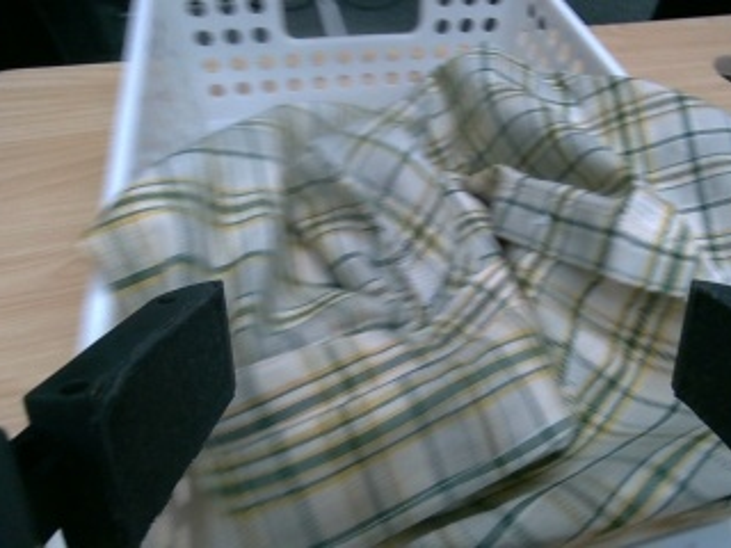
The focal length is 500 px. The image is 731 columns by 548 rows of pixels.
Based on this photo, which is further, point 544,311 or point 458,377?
point 544,311

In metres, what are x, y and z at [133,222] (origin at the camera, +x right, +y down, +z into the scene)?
(-0.063, -0.014, 0.140)

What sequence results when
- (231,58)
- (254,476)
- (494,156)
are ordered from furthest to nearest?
1. (231,58)
2. (494,156)
3. (254,476)

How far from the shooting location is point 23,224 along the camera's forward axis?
0.267 m

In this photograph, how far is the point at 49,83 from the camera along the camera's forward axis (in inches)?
13.37

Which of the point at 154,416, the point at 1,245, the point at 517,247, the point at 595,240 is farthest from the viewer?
the point at 1,245

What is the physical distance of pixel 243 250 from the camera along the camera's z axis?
0.507 ft

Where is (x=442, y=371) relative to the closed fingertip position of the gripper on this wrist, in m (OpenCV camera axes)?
(0.002, 0.019, 0.022)

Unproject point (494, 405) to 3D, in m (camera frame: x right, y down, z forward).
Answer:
(0.034, 0.035, 0.129)

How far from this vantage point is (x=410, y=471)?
5.01 inches

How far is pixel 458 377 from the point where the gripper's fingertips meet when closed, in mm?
30

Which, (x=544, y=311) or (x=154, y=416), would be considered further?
(x=544, y=311)

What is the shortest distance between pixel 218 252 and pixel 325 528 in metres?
0.082

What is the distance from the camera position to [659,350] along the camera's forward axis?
0.506ft

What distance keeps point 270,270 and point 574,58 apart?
19.0 centimetres

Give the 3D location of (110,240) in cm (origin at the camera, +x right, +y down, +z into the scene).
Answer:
(-6.8, -0.9, 13.9)

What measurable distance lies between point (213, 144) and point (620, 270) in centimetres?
14.0

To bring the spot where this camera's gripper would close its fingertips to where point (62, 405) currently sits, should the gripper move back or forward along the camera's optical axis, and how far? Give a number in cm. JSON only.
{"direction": "back", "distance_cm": 5.4}

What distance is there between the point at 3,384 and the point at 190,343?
0.186 metres

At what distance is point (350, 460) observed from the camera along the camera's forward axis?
0.126 metres

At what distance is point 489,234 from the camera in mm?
184

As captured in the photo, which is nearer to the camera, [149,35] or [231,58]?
[149,35]

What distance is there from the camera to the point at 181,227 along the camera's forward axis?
0.144 meters

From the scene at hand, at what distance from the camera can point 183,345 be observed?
0.250ft

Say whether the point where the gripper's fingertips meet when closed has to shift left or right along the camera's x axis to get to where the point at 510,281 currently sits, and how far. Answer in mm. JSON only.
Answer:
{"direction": "right", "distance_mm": 31}

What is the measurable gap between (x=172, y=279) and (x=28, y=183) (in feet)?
0.658

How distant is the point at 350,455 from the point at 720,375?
3.34 inches
